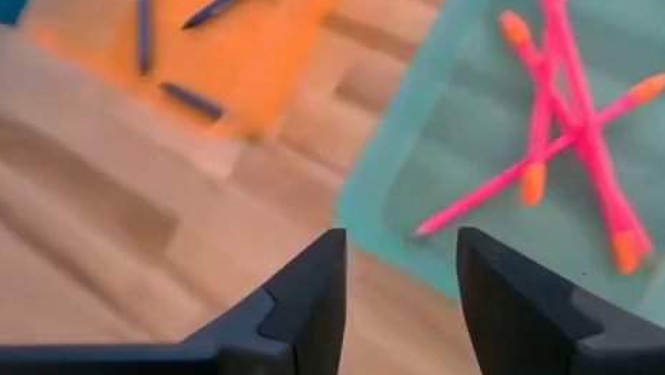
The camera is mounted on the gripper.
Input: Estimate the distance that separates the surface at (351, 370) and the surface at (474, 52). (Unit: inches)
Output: Approx. 9.1 inches.
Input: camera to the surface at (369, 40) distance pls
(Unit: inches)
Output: Approx. 13.1 inches.
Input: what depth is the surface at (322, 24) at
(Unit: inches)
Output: Approx. 13.6 inches.
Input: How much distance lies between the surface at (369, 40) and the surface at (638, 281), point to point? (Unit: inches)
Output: Approx. 9.3 inches.
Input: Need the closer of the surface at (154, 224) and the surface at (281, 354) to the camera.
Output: The surface at (281, 354).
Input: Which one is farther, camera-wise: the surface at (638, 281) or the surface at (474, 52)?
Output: The surface at (474, 52).
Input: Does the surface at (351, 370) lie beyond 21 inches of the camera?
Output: No.
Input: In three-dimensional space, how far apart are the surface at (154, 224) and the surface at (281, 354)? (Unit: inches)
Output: Approx. 13.4 inches.
